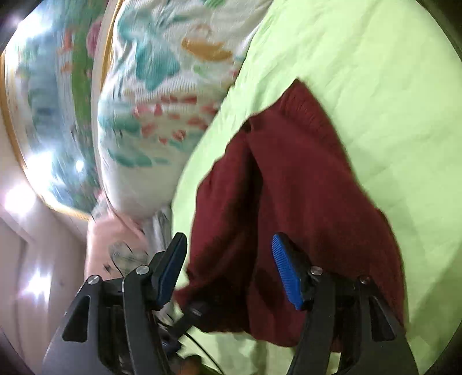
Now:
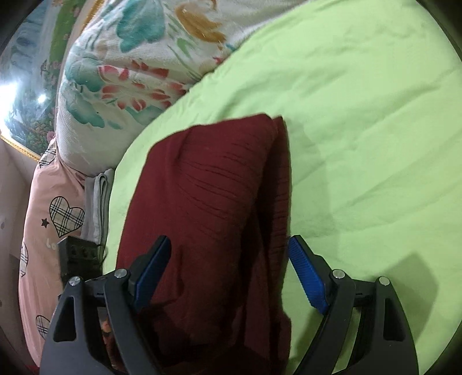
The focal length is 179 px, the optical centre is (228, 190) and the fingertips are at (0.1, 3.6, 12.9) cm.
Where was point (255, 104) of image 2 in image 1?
[277, 84]
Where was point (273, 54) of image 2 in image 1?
[273, 46]
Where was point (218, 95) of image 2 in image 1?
[245, 97]
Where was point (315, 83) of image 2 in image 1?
[311, 45]
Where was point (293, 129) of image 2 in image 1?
[311, 83]
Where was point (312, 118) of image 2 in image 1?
[320, 68]
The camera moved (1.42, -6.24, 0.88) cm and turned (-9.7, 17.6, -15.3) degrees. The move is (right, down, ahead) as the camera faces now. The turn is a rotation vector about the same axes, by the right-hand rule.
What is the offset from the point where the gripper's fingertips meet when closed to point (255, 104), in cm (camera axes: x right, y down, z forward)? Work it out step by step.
Match in image 1: (277, 84)
Lens distortion: too large to triangulate
Depth by eye ~ 18.0 cm
Right of the camera ~ 2.9 cm
Down from the camera ~ -9.5 cm
From the fingertips = (right, down, depth) - fingertips = (2.9, -9.5, 18.0) - (0.1, 3.6, 12.9) = (2.8, -13.1, 5.1) cm
Would closing now pinch that exact spot? no
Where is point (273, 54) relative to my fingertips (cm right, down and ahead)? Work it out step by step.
Match in image 1: (273, 46)
Lens distortion: too large to triangulate
Depth by eye ~ 17.7 cm
Right of the camera ~ 5.8 cm
Down from the camera ~ -17.7 cm
From the fingertips = (right, down, depth) - fingertips = (5.8, -17.7, 17.7) - (0.1, 3.6, 12.9) = (5.7, -21.3, 4.8) cm
Would closing now pinch that exact spot? no
